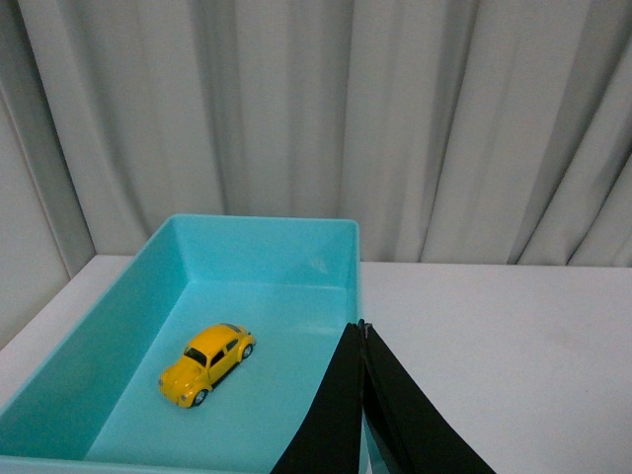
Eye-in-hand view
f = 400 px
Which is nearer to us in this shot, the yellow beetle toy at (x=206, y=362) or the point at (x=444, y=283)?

the yellow beetle toy at (x=206, y=362)

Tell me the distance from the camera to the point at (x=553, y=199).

roughly 52.1 centimetres

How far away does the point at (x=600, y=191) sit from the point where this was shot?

roughly 51.7 centimetres

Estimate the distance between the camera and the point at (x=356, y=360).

roughly 8.2 centimetres

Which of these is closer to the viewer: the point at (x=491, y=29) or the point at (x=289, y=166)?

the point at (x=491, y=29)

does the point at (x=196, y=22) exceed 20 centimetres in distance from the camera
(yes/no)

yes

